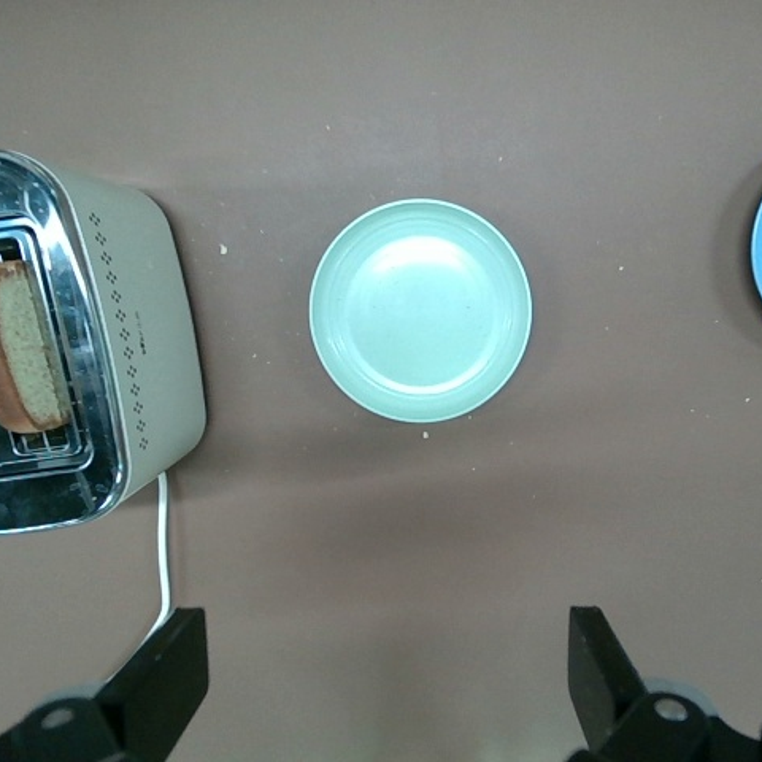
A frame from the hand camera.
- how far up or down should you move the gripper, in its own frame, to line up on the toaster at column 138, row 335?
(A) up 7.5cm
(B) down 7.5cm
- A
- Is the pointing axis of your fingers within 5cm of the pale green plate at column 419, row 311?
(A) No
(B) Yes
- A
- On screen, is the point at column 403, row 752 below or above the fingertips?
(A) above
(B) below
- B
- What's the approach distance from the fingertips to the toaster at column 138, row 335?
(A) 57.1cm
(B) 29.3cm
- B
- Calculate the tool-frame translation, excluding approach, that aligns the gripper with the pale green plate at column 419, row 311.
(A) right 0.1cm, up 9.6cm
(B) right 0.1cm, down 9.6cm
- A
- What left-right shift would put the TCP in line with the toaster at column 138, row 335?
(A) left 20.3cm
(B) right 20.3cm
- A
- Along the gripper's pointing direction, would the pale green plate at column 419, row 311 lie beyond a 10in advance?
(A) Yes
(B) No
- A
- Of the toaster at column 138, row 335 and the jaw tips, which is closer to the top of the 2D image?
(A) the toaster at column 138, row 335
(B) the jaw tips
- A
